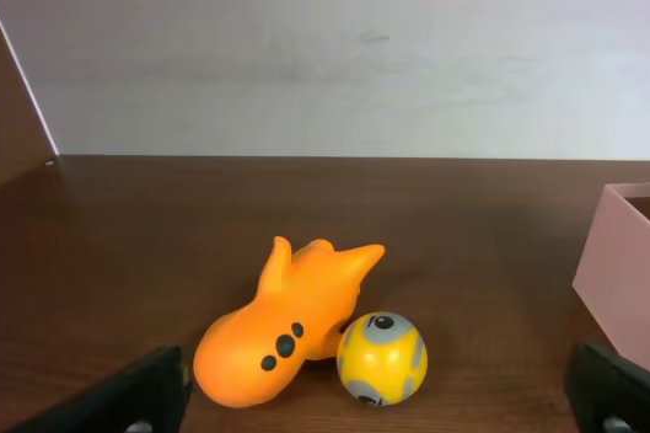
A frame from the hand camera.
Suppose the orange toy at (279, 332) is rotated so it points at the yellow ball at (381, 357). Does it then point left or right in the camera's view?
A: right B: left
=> A
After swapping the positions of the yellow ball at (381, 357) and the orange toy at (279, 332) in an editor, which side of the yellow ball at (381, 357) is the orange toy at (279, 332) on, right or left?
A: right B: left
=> A
